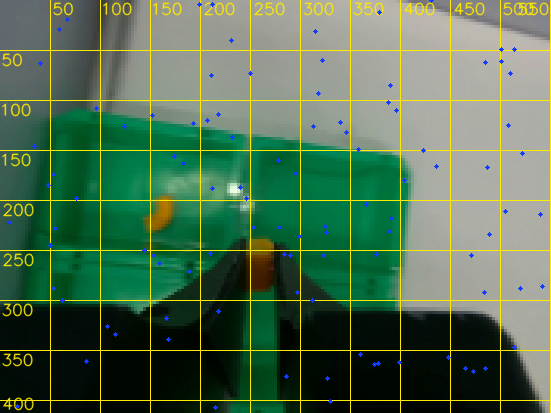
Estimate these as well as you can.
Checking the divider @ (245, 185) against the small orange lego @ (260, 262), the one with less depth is the small orange lego.
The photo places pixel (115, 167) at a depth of 34.3 centimeters.
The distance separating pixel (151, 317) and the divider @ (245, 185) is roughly 21.8 centimeters.
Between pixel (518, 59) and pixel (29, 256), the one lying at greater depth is pixel (518, 59).
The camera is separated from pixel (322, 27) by 38.1 centimeters.
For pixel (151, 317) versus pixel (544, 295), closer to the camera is pixel (151, 317).
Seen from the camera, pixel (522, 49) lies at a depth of 41.9 centimeters.
